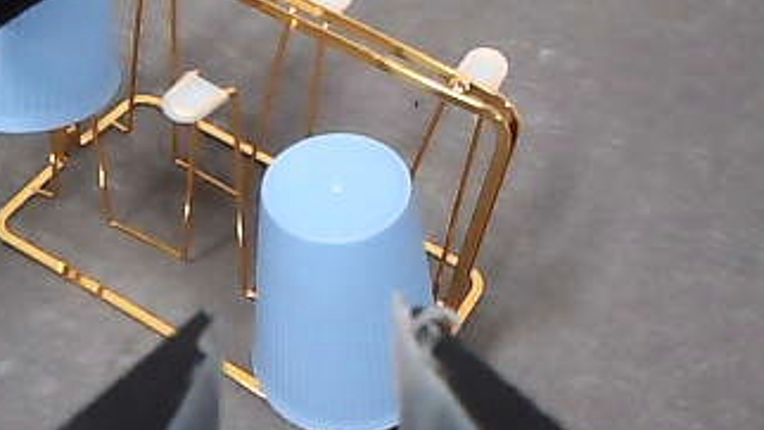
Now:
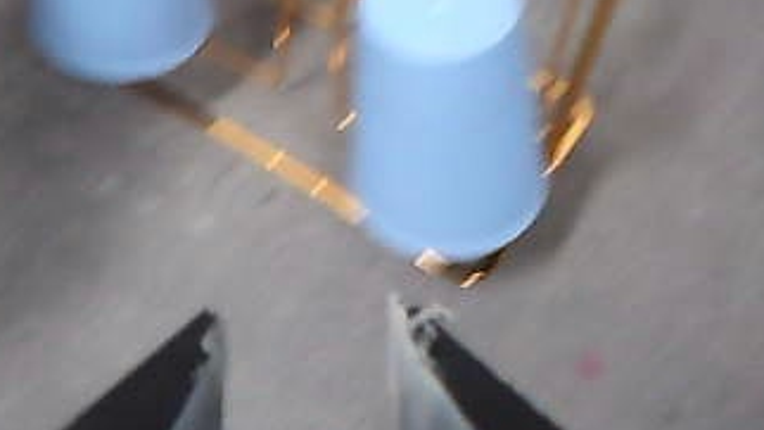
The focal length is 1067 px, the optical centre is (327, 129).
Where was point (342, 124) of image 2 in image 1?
[247, 295]
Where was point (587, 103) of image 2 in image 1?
[478, 275]
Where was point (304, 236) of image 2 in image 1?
hidden
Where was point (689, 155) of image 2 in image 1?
[578, 322]
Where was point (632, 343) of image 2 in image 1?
out of view
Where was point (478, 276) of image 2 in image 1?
out of view
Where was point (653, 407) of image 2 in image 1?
out of view
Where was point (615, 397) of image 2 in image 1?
out of view
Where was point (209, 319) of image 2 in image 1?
on the gripper
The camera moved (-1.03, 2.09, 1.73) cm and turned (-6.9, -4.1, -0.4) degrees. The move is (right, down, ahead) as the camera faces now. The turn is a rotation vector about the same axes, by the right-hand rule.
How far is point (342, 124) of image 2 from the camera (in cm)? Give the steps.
Match in image 1: (247, 295)
Lens distortion: small
Without the rotation = (247, 295) rotated by (6.9, 4.1, 0.4) degrees = (323, 165)
Parallax in y = 165 - 124 = 41 px
Pixels from centre = 165 - 129 = 36 px
Depth = (focal length * move down - pixels from centre * move ahead) / parallax = (1067 * 2.09 - 36 * 1.73) / 41 = (2230.03 - 62.28) / 41 = 2167.75 / 41 = 52.9 cm
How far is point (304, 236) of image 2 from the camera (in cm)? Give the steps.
Match in image 1: hidden, so can't triangulate
Depth ~ 48.1 cm
